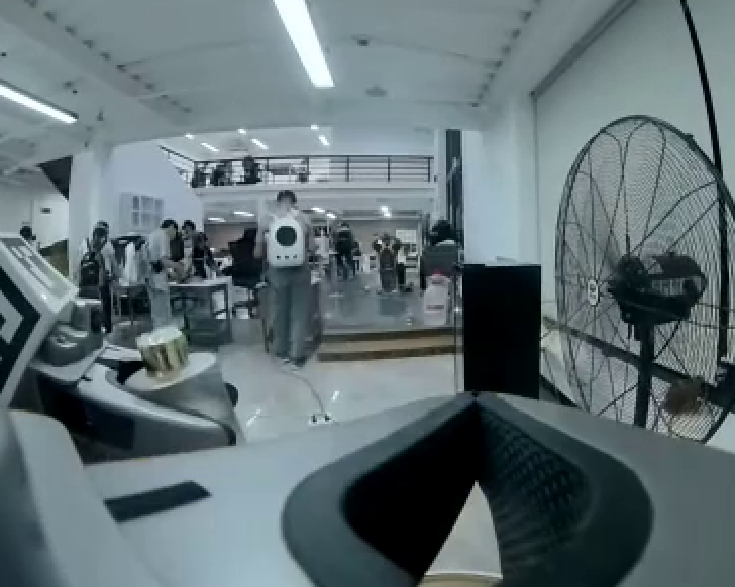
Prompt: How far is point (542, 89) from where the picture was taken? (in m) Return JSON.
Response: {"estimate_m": 2.08}

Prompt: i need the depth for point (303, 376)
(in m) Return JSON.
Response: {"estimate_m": 3.02}

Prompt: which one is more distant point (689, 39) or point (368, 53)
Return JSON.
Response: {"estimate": "point (368, 53)"}

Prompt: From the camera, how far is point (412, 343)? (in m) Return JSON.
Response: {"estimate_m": 3.45}

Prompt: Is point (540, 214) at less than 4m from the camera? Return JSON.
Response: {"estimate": true}

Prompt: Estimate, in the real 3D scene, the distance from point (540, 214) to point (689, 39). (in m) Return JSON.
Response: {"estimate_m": 1.93}

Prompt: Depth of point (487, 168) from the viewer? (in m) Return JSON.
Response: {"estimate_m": 3.32}

